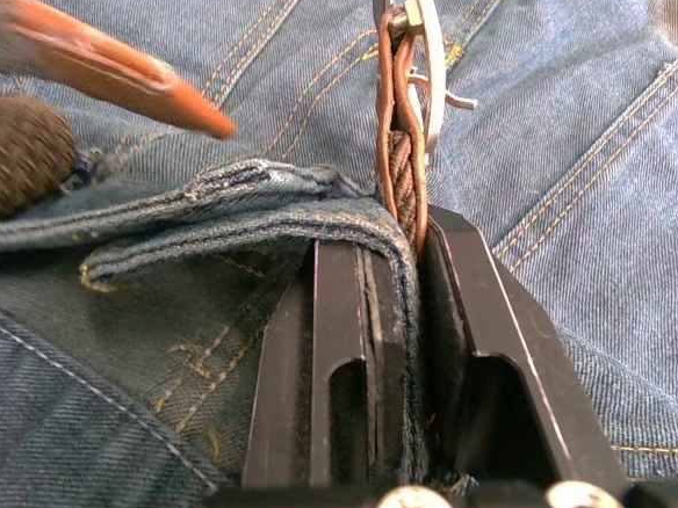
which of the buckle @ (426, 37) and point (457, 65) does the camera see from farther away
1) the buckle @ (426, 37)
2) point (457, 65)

2

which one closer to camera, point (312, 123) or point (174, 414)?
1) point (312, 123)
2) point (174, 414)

2

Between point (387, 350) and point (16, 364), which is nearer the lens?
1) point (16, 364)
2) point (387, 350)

2

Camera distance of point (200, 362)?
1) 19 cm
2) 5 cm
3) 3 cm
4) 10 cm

4

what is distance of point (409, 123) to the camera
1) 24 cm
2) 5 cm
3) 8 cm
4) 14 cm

3

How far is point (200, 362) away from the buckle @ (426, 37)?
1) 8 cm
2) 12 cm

1

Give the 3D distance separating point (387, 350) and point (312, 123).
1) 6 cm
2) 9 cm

2

